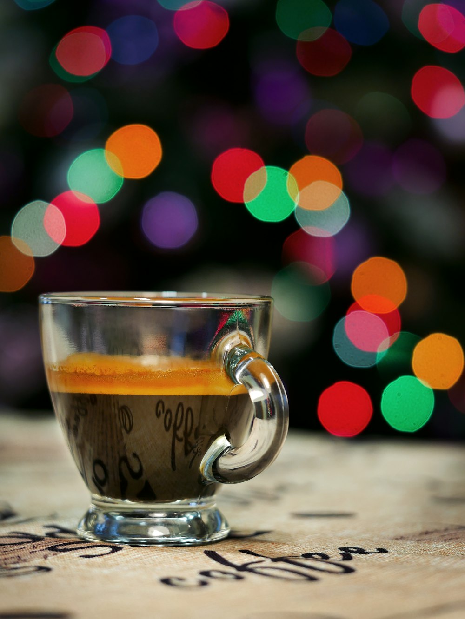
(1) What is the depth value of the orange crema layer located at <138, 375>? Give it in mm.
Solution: approximately 305 millimetres
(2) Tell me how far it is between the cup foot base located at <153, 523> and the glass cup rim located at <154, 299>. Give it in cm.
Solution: approximately 6.1 centimetres
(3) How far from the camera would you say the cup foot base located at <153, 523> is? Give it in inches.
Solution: approximately 12.2 inches
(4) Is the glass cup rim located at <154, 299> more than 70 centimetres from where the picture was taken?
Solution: nope
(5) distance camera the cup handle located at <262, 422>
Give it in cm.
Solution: approximately 29.6 centimetres
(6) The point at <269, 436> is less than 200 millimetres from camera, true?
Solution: nope
